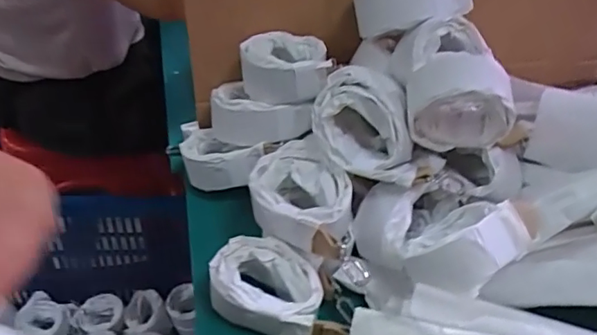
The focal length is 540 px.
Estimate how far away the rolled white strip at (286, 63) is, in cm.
60.2
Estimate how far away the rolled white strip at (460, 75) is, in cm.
54.0
